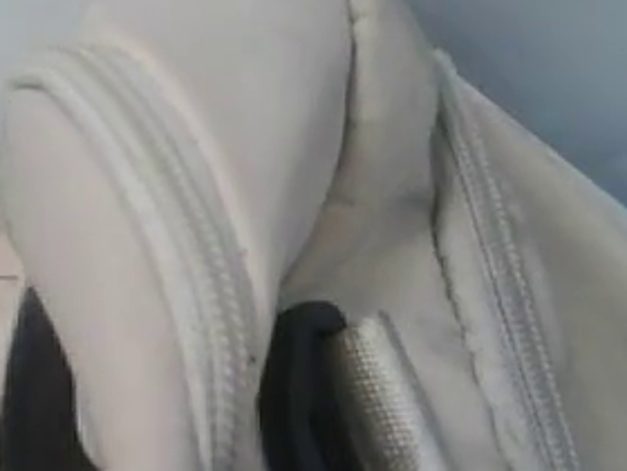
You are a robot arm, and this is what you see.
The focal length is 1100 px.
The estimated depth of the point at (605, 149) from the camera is 83.2 cm.
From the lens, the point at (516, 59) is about 75.6 cm away.
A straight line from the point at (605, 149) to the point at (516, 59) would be 12.0 cm long.
